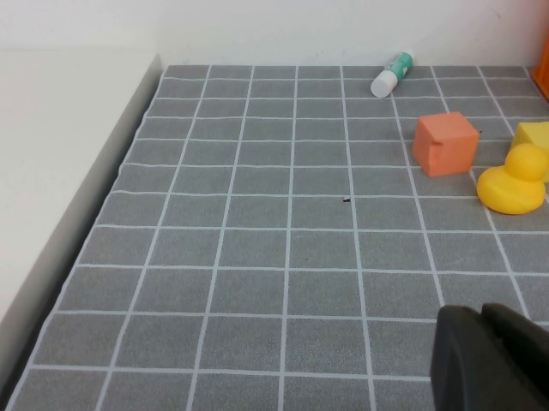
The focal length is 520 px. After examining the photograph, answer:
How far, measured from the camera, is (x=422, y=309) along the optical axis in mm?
343

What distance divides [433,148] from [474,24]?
218 mm

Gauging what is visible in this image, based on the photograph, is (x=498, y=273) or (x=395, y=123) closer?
(x=498, y=273)

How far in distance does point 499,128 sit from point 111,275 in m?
0.385

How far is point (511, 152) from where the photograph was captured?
40.9cm

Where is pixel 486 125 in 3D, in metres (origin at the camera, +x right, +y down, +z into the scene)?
(0.212, -0.086, 0.514)

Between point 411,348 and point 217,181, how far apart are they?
22.1cm

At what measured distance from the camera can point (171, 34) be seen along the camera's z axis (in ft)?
2.019

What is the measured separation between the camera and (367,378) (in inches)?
12.04

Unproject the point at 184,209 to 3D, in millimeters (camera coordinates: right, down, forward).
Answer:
(-72, -3, 430)

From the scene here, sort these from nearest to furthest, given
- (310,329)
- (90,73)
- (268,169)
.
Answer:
(310,329) → (268,169) → (90,73)

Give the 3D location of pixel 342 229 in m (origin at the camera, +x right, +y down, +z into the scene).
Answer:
(0.056, 0.013, 0.406)

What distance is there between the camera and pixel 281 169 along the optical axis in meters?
0.468

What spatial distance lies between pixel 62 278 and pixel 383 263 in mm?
238

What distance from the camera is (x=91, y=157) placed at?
46.8cm

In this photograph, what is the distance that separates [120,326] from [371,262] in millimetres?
179

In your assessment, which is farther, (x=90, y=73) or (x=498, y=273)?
(x=90, y=73)

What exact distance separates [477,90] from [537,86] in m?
0.065

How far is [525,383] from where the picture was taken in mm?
80

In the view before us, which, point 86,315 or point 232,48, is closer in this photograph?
point 86,315

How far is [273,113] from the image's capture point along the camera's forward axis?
1.790 feet

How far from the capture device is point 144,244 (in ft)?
1.308

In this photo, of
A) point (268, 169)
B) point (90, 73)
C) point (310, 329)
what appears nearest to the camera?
point (310, 329)
